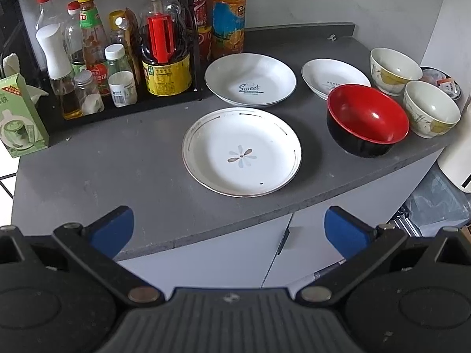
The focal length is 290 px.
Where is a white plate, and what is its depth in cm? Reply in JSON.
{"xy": [241, 152], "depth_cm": 50.4}
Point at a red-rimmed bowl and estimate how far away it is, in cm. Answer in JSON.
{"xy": [366, 122], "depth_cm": 54.9}
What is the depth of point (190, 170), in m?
0.439
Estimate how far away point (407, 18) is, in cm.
93.4
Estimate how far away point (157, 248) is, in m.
0.387
